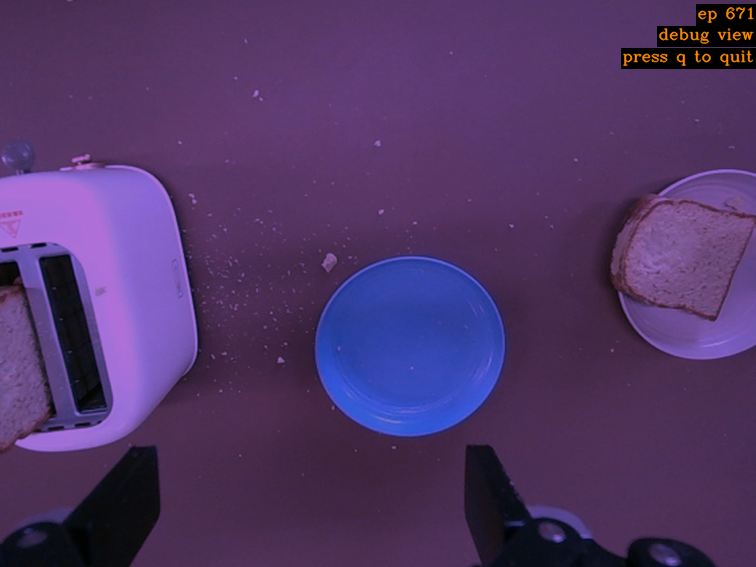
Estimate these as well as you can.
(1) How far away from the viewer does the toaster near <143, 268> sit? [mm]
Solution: 433 millimetres
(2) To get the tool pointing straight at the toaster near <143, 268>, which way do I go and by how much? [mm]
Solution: left 160 millimetres and up 32 millimetres
